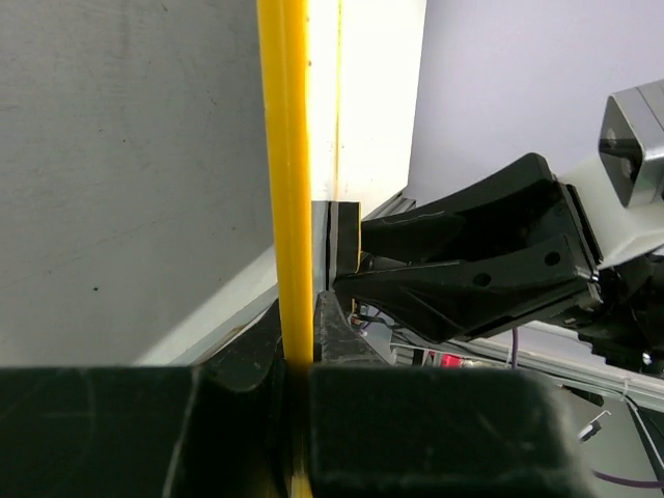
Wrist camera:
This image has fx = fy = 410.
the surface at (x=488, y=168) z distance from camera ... 75.4 cm
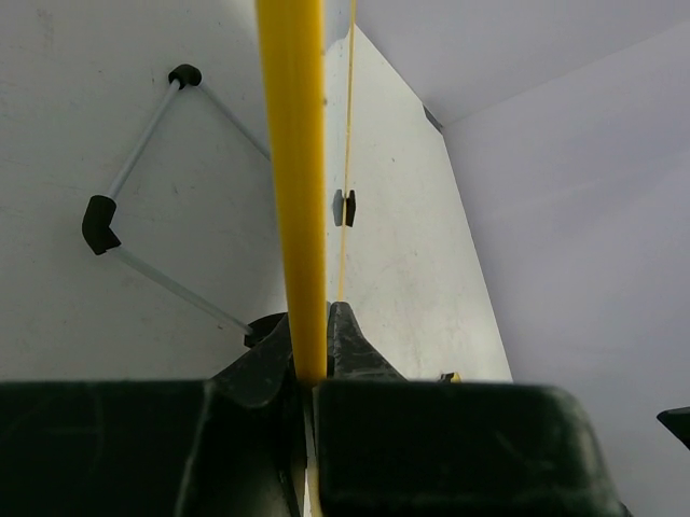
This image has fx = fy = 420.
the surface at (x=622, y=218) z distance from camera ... 82.6 cm
